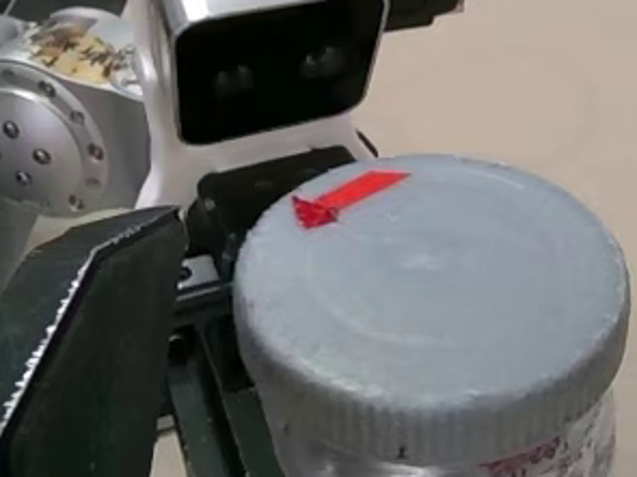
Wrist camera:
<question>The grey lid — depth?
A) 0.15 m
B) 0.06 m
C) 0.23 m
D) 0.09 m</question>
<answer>D)</answer>
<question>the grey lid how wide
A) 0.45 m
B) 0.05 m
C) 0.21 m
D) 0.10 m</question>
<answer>B)</answer>
